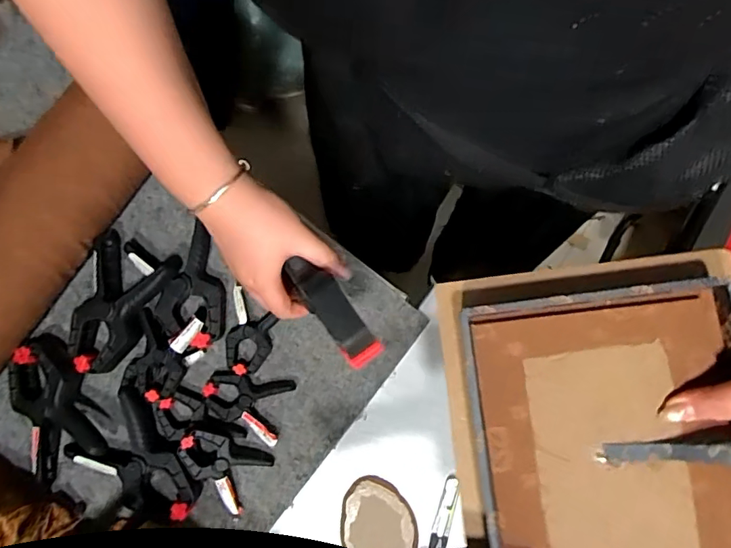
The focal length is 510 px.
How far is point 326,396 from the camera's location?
2.145 ft

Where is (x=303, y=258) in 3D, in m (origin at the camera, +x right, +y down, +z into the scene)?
(-0.055, -0.014, 0.453)

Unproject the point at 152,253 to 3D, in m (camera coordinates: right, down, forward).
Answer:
(-0.285, -0.028, 0.687)

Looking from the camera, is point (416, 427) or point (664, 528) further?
point (416, 427)

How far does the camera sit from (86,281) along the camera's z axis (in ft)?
2.216

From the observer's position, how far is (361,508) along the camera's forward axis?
2.088ft

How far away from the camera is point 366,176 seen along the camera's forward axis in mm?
600

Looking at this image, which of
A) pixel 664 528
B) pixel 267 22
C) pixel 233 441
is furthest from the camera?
pixel 267 22

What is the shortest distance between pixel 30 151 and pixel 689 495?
0.705m

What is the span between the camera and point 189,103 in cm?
39.3

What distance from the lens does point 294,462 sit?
0.641 m

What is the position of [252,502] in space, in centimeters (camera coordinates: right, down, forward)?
(-13.9, 28.2, 63.3)

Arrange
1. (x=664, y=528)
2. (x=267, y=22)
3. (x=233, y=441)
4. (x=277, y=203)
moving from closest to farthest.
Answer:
(x=664, y=528)
(x=277, y=203)
(x=233, y=441)
(x=267, y=22)

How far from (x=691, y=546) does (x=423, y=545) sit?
37.4cm

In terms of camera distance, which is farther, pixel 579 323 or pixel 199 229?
pixel 199 229

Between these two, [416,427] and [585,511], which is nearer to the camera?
[585,511]

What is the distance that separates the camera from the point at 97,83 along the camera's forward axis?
36.8 centimetres

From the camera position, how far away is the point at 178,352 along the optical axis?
0.628 m

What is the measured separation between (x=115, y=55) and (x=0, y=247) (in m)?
0.326

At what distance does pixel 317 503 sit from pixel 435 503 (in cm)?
14.6

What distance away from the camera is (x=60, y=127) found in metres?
0.590

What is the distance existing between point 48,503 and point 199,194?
0.453 m

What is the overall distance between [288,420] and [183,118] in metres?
0.401
